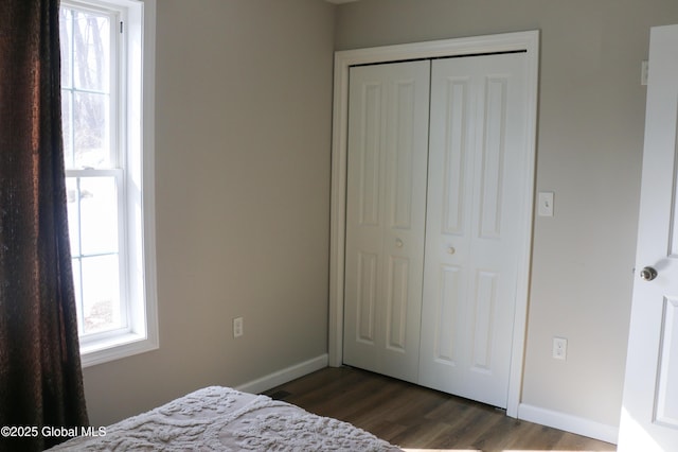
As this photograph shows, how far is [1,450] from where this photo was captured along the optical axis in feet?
7.59

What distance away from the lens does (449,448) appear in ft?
9.80

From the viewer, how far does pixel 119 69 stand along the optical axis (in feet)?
9.29

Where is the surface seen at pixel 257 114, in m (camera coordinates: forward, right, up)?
(3.46, -0.46, 0.64)

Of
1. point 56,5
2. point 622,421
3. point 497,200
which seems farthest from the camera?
point 497,200

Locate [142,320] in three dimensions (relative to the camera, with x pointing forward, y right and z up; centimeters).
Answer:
(294, -95, -46)

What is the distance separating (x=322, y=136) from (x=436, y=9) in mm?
1040

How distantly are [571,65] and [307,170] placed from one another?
164 centimetres

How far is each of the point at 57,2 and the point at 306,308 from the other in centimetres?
230

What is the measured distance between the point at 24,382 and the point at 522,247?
2.46m

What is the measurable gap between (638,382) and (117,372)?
240 centimetres

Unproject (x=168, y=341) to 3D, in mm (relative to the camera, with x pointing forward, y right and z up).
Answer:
(3066, -859, -581)

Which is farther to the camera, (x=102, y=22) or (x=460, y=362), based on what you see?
(x=460, y=362)

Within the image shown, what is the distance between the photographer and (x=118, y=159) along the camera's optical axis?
288 cm

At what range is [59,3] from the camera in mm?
2441

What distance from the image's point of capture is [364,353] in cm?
405

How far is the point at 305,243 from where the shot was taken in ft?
12.8

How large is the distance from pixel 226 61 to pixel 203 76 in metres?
0.19

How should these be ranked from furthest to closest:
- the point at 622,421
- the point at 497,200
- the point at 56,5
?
1. the point at 497,200
2. the point at 622,421
3. the point at 56,5

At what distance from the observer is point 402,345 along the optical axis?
386cm

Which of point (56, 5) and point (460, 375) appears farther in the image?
point (460, 375)

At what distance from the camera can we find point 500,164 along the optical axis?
11.1 feet

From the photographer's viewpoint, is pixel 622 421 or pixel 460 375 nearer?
pixel 622 421
